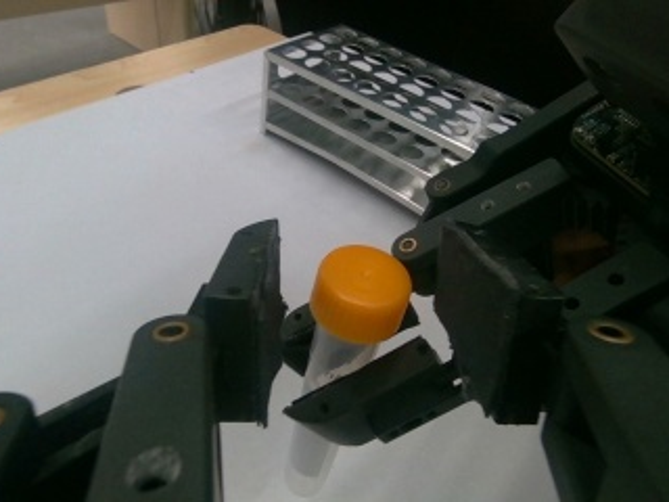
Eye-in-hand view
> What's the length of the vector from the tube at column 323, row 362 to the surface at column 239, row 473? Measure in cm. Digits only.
11.9
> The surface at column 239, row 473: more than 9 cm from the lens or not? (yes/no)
yes
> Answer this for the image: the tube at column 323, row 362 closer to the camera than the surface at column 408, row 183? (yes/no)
yes
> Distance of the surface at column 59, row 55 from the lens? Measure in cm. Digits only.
183.4
